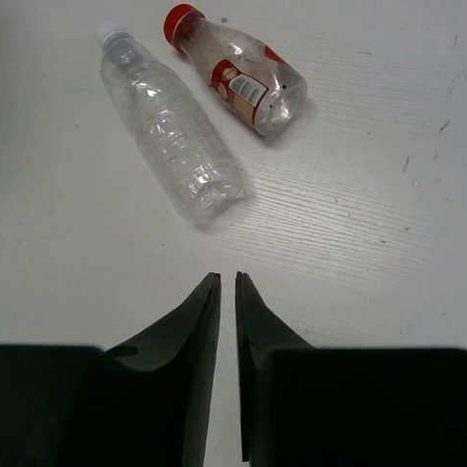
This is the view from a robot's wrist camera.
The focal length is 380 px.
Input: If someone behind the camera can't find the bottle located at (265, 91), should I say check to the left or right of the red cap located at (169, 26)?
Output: right
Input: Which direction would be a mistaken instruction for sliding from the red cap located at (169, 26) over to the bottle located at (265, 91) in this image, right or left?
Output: left
